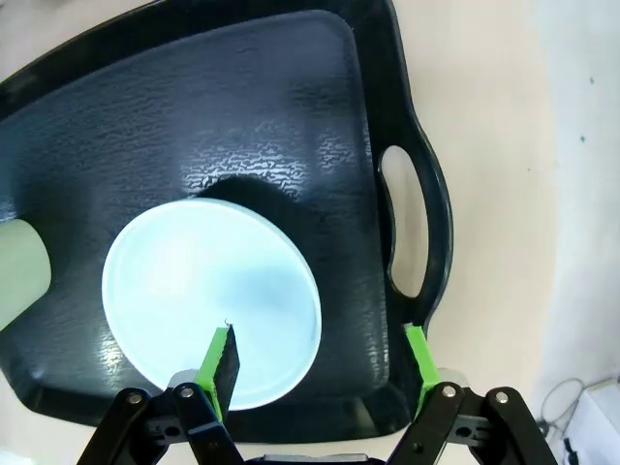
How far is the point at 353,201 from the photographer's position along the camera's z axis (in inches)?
7.69

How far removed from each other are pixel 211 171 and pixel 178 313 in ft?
0.268

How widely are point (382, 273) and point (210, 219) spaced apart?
11.0 centimetres

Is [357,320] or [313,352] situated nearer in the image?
[313,352]

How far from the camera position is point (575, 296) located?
1.154 m

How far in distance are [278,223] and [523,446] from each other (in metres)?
0.164

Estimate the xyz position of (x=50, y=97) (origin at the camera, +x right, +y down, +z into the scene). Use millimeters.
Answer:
(-183, -99, 181)

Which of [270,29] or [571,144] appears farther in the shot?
[571,144]

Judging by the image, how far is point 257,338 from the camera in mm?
160

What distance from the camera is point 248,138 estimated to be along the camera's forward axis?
0.613 ft

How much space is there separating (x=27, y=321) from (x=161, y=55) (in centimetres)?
25.8

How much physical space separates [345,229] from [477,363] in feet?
0.469

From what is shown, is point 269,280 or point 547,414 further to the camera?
point 547,414

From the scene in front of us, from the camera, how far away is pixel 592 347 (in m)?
1.225

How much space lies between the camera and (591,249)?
1.091 metres

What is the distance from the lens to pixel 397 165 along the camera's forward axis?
0.183m

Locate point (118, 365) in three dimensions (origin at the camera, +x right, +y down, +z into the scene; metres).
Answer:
(-0.158, 0.101, 0.241)

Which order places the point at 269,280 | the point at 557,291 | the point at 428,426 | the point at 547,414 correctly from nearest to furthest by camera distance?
the point at 428,426
the point at 269,280
the point at 557,291
the point at 547,414

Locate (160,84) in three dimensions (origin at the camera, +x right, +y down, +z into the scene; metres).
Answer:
(-0.090, -0.091, 0.179)

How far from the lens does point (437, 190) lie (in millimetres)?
157

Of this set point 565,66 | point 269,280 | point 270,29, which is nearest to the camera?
point 269,280

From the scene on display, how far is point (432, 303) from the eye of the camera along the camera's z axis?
178 millimetres

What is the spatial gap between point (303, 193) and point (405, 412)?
6.23 inches
